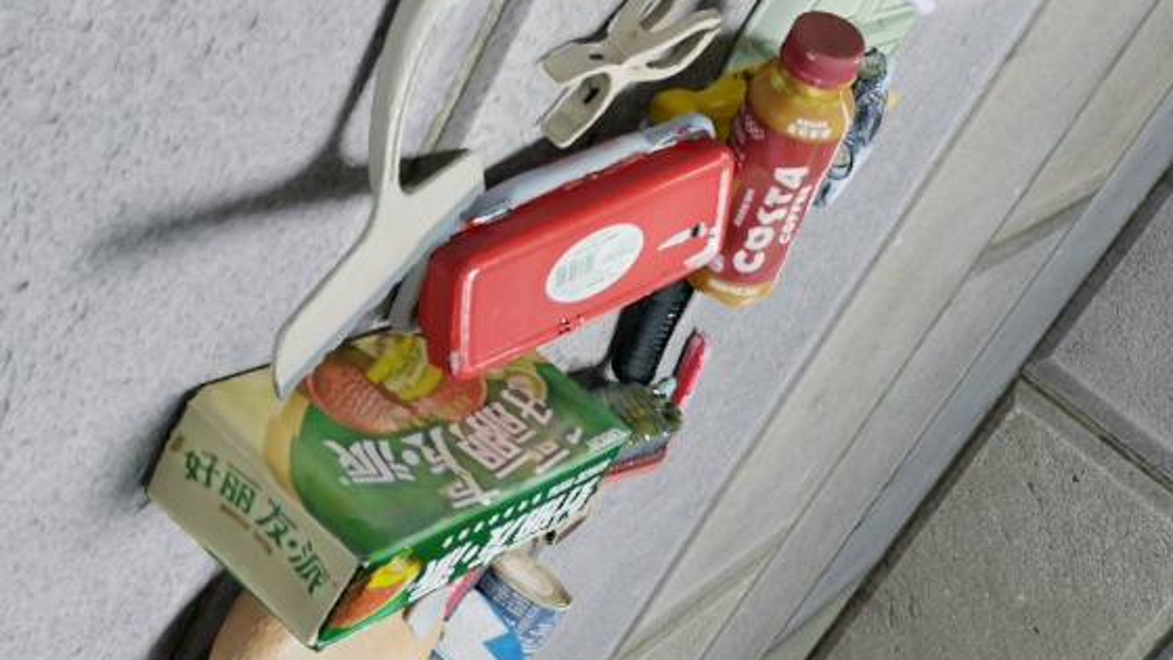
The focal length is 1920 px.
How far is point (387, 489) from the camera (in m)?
0.892
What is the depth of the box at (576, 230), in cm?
97.0
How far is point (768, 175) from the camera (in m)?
0.996
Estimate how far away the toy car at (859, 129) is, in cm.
115.5
